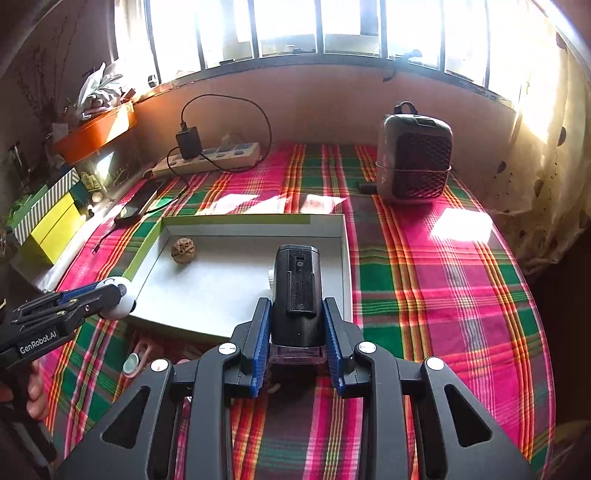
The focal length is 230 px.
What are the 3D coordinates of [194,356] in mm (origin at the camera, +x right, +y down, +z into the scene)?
(-89, 96, 172)

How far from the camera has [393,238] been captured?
263 mm

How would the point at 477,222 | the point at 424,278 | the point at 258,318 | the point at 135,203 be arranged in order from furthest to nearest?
1. the point at 135,203
2. the point at 477,222
3. the point at 424,278
4. the point at 258,318

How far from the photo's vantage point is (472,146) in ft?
1.326

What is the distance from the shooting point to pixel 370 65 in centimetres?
33.8

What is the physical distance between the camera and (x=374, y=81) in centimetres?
36.4

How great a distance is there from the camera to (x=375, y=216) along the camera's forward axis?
29.5 centimetres

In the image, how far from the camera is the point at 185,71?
15.71 inches

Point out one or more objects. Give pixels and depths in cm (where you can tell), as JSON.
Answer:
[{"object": "orange tray", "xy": [96, 131]}, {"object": "walnut", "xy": [183, 250], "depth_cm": 24.1}, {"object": "small grey heater", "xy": [416, 159], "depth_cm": 24.8}]

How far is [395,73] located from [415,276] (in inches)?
16.59

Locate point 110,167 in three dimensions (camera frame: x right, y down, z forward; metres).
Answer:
(-0.477, -0.208, 0.420)

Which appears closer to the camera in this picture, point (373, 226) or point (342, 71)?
point (373, 226)

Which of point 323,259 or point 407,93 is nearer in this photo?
point 323,259

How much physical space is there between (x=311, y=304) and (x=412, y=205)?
11.01 inches

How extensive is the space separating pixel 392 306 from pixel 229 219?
0.204 meters

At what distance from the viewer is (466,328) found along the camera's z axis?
0.170 meters

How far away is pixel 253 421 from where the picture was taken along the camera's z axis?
5.46 inches

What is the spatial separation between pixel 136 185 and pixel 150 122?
19.3 centimetres
